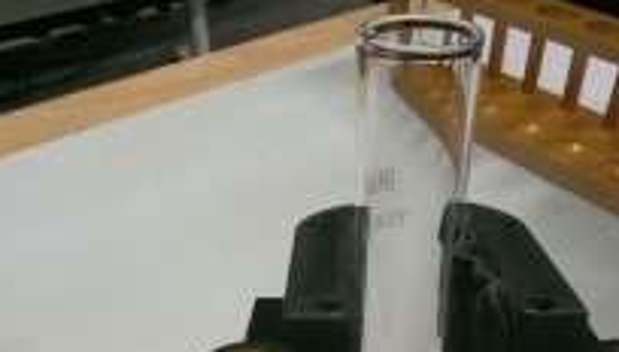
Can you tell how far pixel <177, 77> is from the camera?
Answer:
about 54.2 cm
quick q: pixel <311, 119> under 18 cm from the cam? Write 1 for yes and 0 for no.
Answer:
0
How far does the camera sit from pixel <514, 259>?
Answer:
about 8.3 cm
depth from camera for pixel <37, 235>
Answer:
about 34.3 cm
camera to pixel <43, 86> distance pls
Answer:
about 189.9 cm
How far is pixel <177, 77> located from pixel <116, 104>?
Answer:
about 6.0 cm
